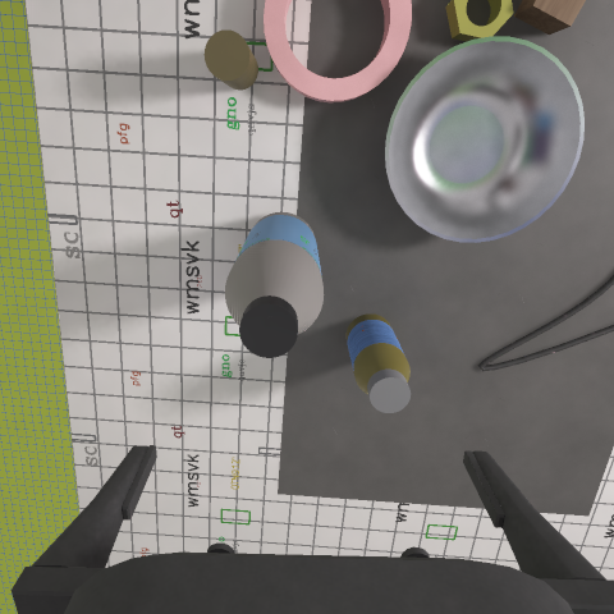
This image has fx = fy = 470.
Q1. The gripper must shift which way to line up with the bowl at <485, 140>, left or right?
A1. From what I can see, right.

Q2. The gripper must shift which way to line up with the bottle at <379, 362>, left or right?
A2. From what I can see, right.

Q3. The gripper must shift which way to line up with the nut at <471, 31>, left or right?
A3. From what I can see, right.

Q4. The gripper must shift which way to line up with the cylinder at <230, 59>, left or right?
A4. From what I can see, left.

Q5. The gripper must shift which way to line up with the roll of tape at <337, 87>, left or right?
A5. From what I can see, right.

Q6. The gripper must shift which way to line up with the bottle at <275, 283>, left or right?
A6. From what I can see, left.

